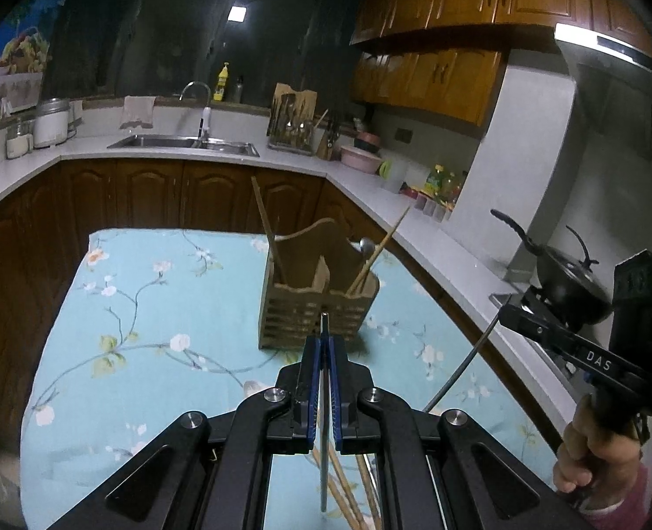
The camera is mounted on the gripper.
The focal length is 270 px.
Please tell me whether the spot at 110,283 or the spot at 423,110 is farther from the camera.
The spot at 423,110
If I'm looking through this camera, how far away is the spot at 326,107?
About 5.7 feet
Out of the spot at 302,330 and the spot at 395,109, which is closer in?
The spot at 302,330
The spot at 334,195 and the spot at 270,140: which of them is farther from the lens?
The spot at 270,140
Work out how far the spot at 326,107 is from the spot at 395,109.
About 1.9 feet
